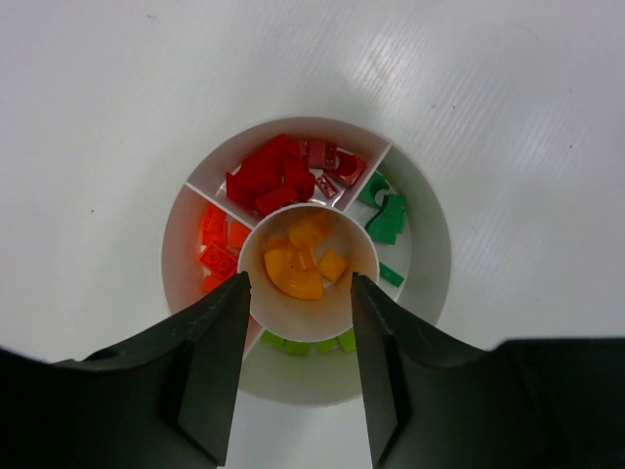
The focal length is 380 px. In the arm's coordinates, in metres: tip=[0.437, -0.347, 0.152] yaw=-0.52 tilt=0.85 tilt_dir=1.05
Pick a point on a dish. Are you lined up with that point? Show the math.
Dish: pixel (437, 257)
Going straight down, the gripper lands at: (305, 262)
Gap right in the picture ≈ 0.072 m
Gap up in the picture ≈ 0.005 m
Picture right, in the arm's axes = (cos(yaw), sin(yaw)) = (cos(-0.52), sin(-0.52)) = (0.868, -0.497)
Picture up, in the arm's axes = (-sin(yaw), cos(yaw)) = (0.497, 0.868)
Move = gap right * picture right + gap up * picture up = 0.072 * (0.868, -0.497) + 0.005 * (0.497, 0.868) = (0.065, -0.031) m
Goal = tip + move = (0.437, -0.347) + (0.065, -0.031) = (0.502, -0.378) m
Distance to move = sqrt(0.065^2 + (-0.031)^2) = 0.072 m
Lined up (within 0.02 m)? 0.072 >= 0.02, so no
